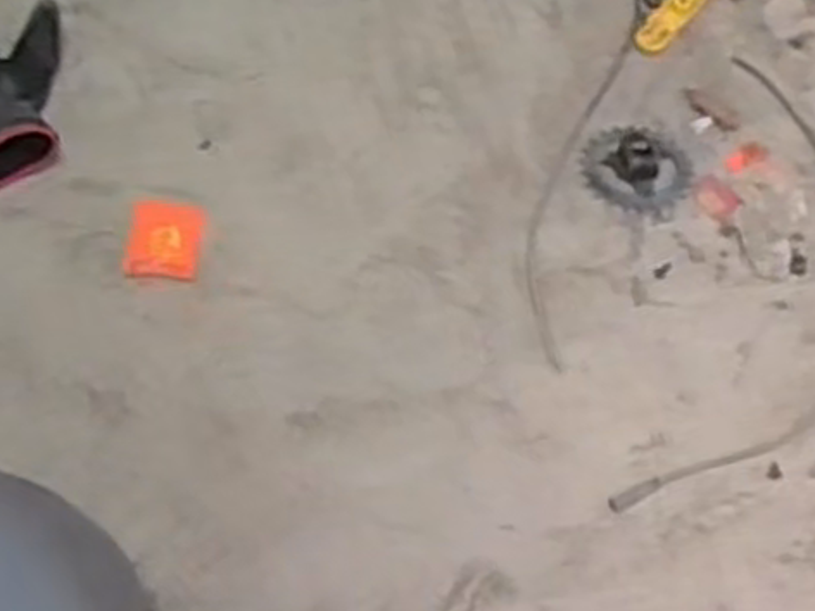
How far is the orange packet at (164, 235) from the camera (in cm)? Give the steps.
Opposite edges: (126, 240), (204, 239)
Physical size ≈ 5.6 cm
Size in the image = sqrt((204 - 126)^2 + (240 - 239)^2) = 78 px
Focal length ≈ 1250 px
Distance = focal length * physical size / size in the image = 1250 * 5.6 / 78 = 89.7 cm
